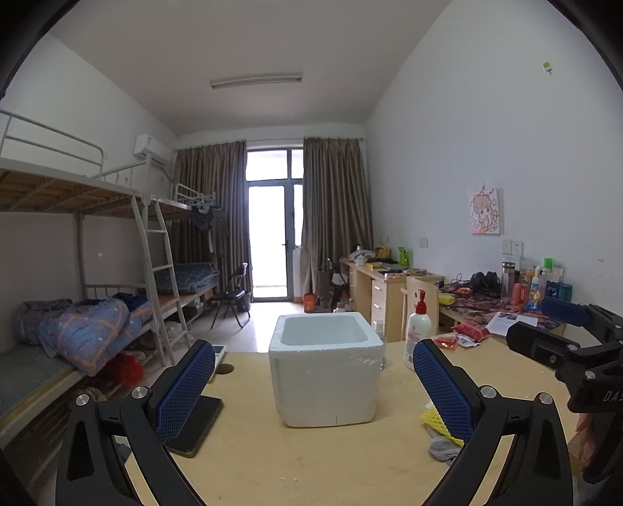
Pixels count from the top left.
Q: How far off is the spot at pixel (x=235, y=304) from whoever took this picture?
Options: 7 feet | 16 feet | 24 feet | 11 feet
A: 11 feet
Q: How far is the spot at pixel (x=173, y=160) from the spot at pixel (x=326, y=294)?
Options: 11 feet | 22 feet
A: 11 feet
Q: So how much further back is the spot at pixel (x=326, y=294) than the spot at pixel (x=147, y=383), then?
Options: 7 feet | 4 feet
A: 7 feet
Q: I want to know how far the spot at pixel (x=173, y=160) is from the camera.
Options: 11 feet | 24 feet
A: 11 feet
